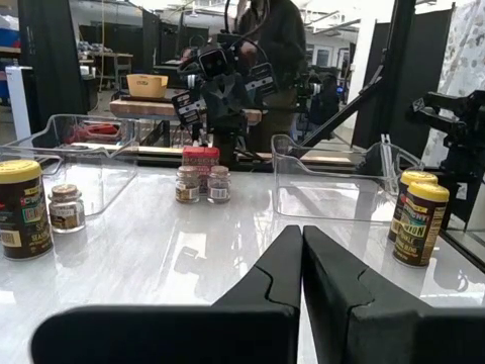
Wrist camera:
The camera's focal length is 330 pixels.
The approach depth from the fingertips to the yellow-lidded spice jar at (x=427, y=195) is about 29.2 cm.
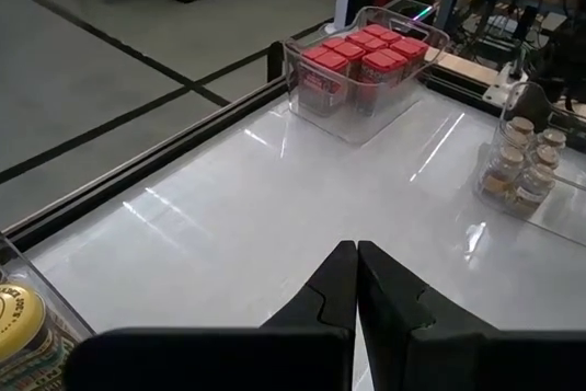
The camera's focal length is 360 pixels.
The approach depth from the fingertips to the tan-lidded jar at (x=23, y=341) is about 6.9 cm.
